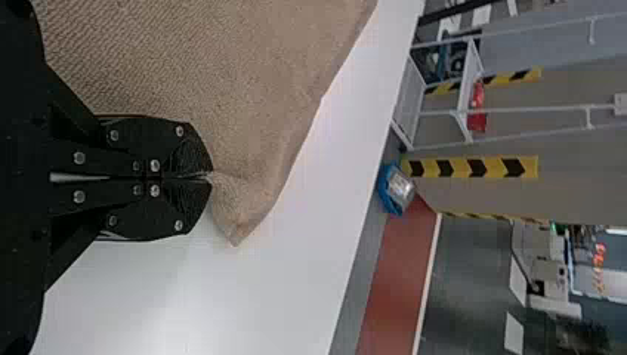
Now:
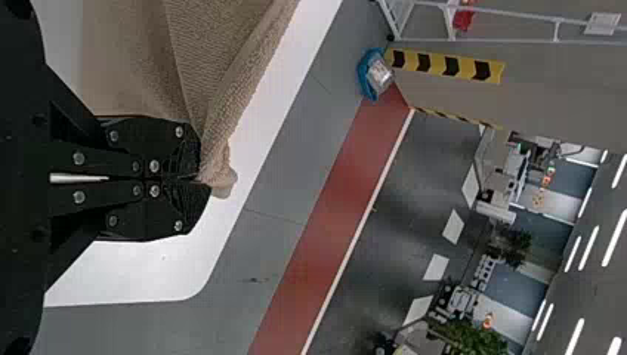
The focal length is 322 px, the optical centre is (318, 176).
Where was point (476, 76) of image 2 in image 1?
[509, 173]
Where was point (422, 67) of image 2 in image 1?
[444, 173]
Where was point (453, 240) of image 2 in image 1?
[518, 351]
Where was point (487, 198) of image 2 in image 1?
[539, 291]
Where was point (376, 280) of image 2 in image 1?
out of view
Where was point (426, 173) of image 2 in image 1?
[469, 279]
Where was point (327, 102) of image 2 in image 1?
hidden
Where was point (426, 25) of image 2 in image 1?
[438, 133]
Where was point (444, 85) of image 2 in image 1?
[473, 187]
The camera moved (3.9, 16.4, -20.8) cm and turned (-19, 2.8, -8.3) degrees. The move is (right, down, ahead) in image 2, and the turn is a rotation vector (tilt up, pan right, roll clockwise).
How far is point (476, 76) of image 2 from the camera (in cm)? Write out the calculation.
In image 1: (509, 173)
Lens distortion: small
Corrected for the turn = (509, 173) rotated by (19, -2.8, 8.3) degrees = (502, 92)
Shift in x = 502 − 476 = 26 px
Pixels from centre = 502 − 318 = 184 px
Depth = (focal length × move right − pixels from centre × move ahead) / shift = (322 × 3.9 − 184 × (-20.8)) / 26 = (1255.8 − (-3827.2)) / 26 = 5083 / 26 = 195.5 cm
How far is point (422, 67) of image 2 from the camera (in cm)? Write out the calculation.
In image 1: (444, 173)
Lens distortion: small
Corrected for the turn = (444, 173) rotated by (19, -2.8, 8.3) degrees = (439, 82)
Shift in x = 439 − 422 = 17 px
Pixels from centre = 439 − 318 = 121 px
Depth = (focal length × move right − pixels from centre × move ahead) / shift = (322 × 3.9 − 121 × (-20.8)) / 17 = (1255.8 − (-2516.8)) / 17 = 3772.6 / 17 = 221.9 cm
